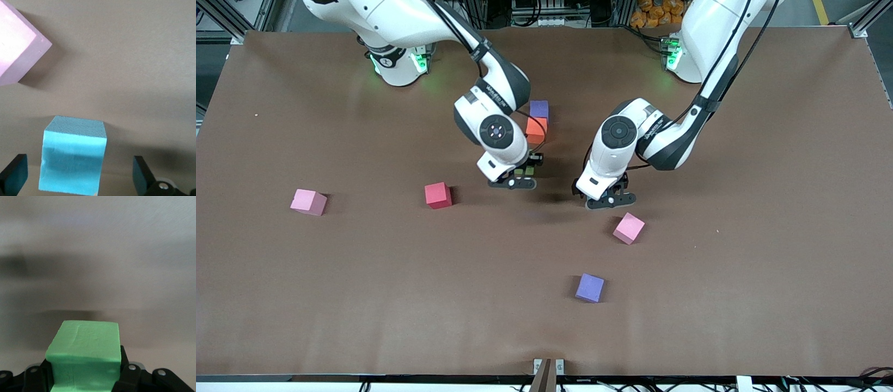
Q1. How far must the fingertips go to be at the light blue block near (73, 162)? Tell me briefly.
A1. The separation between the fingertips and the light blue block near (73, 162) measures 0.9cm.

